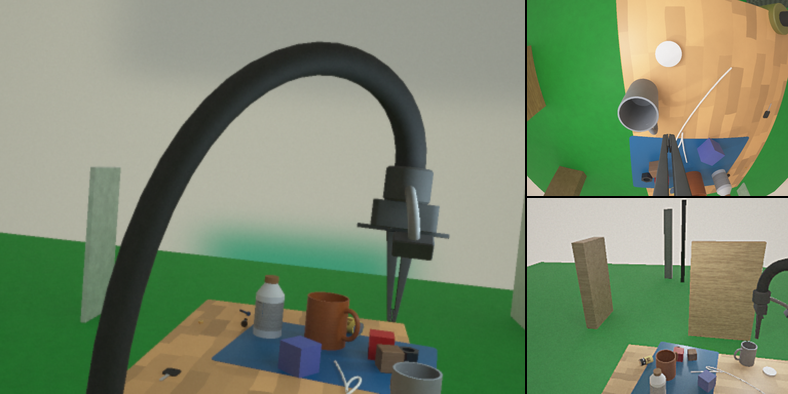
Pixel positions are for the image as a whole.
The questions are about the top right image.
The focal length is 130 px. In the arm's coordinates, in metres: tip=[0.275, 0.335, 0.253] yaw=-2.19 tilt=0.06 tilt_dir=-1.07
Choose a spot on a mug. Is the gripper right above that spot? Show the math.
Mug: at (639, 108)
Going straight down, the gripper lands at: (662, 86)
Gap right in the image ≈ -0.051 m
Gap up in the image ≈ -0.044 m
Image right, in the arm's axes = (cos(yaw), sin(yaw)) = (cos(-2.19), sin(-2.19)) = (-0.580, -0.814)
Image up, in the arm's axes = (-sin(yaw), cos(yaw)) = (0.814, -0.580)
Move = gap right · image right + gap up · image up = -0.051 · (-0.580, -0.814) + (-0.044) · (0.814, -0.580) = (-0.006, 0.067) m
Target = tip + move = (0.275, 0.335) + (-0.006, 0.067) = (0.269, 0.402) m
Distance to move = √((-0.006)² + 0.067²) = 0.067 m
Lined up (within 0.02 m)? 0.067 ≥ 0.02, so no
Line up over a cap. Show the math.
Cap: at (668, 54)
Going straight down, the gripper lands at: (662, 86)
Gap right in the image ≈ 0.011 m
Gap up in the image ≈ 0.073 m
Image right, in the arm's axes = (cos(yaw), sin(yaw)) = (cos(-2.19), sin(-2.19)) = (-0.580, -0.814)
Image up, in the arm's axes = (-sin(yaw), cos(yaw)) = (0.814, -0.580)
Move = gap right · image right + gap up · image up = 0.011 · (-0.580, -0.814) + 0.073 · (0.814, -0.580) = (0.053, -0.051) m
Target = tip + move = (0.275, 0.335) + (0.053, -0.051) = (0.328, 0.284) m
Distance to move = √(0.053² + (-0.051)²) = 0.074 m
Already lined up (within 0.02 m)? 0.074 ≥ 0.02, so no
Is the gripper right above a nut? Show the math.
Nut: at (647, 176)
Going straight down, the gripper lands at: (662, 86)
Gap right in the image ≈ -0.048 m
Gap up in the image ≈ -0.320 m
Image right, in the arm's axes = (cos(yaw), sin(yaw)) = (cos(-2.19), sin(-2.19)) = (-0.580, -0.814)
Image up, in the arm's axes = (-sin(yaw), cos(yaw)) = (0.814, -0.580)
Move = gap right · image right + gap up · image up = -0.048 · (-0.580, -0.814) + (-0.320) · (0.814, -0.580) = (-0.233, 0.225) m
Target = tip + move = (0.275, 0.335) + (-0.233, 0.225) = (0.042, 0.560) m
Distance to move = √((-0.233)² + 0.225²) = 0.324 m
Lined up (within 0.02 m)? 0.324 ≥ 0.02, so no
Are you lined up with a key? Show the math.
Key: at (766, 112)
Going straight down, the gripper lands at: (662, 86)
Gap right in the image ≈ 0.344 m
Gap up in the image ≈ -0.081 m
Image right, in the arm's axes = (cos(yaw), sin(yaw)) = (cos(-2.19), sin(-2.19)) = (-0.580, -0.814)
Image up, in the arm's axes = (-sin(yaw), cos(yaw)) = (0.814, -0.580)
Move = gap right · image right + gap up · image up = 0.344 · (-0.580, -0.814) + (-0.081) · (0.814, -0.580) = (-0.265, -0.233) m
Target = tip + move = (0.275, 0.335) + (-0.265, -0.233) = (0.010, 0.102) m
Distance to move = √((-0.265)² + (-0.233)²) = 0.353 m
Lined up (within 0.02 m)? 0.353 ≥ 0.02, so no
